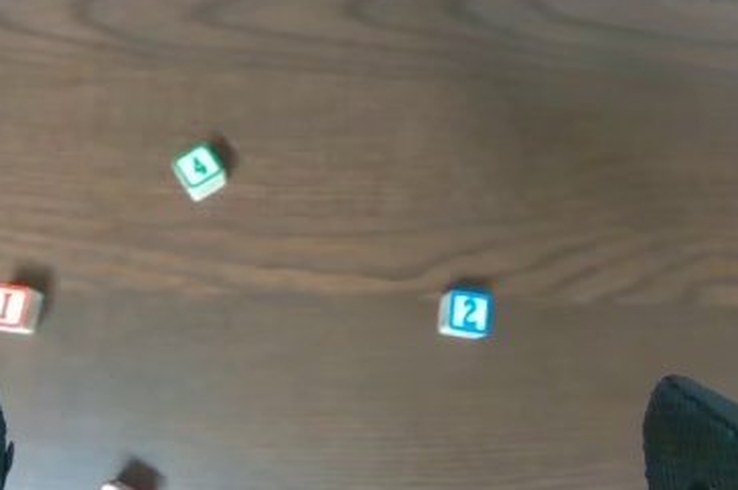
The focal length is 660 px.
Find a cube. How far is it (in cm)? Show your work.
Location: (467, 304)
Opposite edges: (438, 313), (491, 313)
Span in the image = 491 - 438 = 53 px
True span ≈ 3.9 cm
Distance = focal length * true span / span in the image = 660 * 3.9 / 53 = 48.6 cm
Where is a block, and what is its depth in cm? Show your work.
Location: (11, 300)
Opposite edges: (6, 331), (14, 284)
Span in the image = sqrt((14 - 6)^2 + (331 - 284)^2) = 48 px
True span ≈ 3.4 cm
Distance = focal length * true span / span in the image = 660 * 3.4 / 48 = 46.8 cm
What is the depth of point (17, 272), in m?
0.50
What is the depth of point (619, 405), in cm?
49.8
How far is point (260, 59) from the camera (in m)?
0.57
